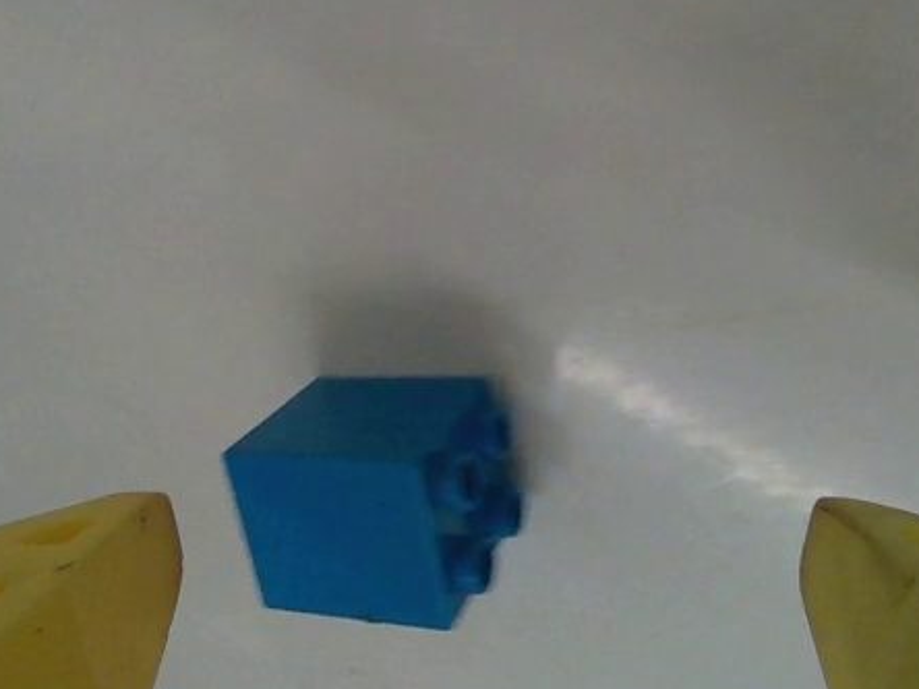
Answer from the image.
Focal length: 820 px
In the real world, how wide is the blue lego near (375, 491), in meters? The estimated width of the blue lego near (375, 491) is 0.051 m.
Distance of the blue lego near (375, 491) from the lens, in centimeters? Relative to the camera, the blue lego near (375, 491) sits at a depth of 13.0 cm.
